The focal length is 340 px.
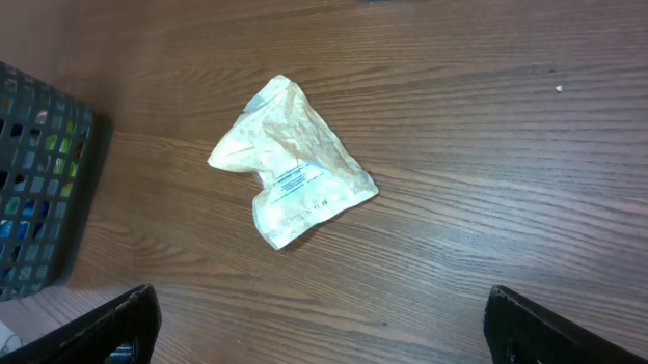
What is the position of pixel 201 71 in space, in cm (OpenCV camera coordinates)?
(-20.3, -18.4, 55.2)

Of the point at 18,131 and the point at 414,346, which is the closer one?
the point at 414,346

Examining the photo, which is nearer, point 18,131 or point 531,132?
point 531,132

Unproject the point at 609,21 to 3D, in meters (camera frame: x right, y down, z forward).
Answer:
(0.260, -0.147, 0.307)

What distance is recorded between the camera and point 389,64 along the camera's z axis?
39.8 centimetres

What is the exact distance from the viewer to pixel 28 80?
50.9cm

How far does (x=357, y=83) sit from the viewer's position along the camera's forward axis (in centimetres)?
41.3

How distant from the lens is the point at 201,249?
18.51 inches

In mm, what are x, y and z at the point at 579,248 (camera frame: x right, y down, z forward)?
(215, 56, 283)

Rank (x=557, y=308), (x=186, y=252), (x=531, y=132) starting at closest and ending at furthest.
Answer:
1. (x=557, y=308)
2. (x=531, y=132)
3. (x=186, y=252)

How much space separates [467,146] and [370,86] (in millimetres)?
136

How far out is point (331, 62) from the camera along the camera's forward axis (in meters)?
0.437

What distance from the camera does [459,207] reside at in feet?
1.087

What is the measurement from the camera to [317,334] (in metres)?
0.370

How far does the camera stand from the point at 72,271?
599 millimetres

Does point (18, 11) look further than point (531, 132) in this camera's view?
Yes

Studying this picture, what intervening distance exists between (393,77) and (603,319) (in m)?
0.299

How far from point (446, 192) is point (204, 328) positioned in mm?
350

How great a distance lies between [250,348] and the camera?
0.403 m

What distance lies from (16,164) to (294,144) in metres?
0.443

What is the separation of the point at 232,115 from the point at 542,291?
431 mm

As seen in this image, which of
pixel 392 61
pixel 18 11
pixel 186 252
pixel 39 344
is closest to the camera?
pixel 39 344

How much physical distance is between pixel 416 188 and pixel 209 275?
29.8cm
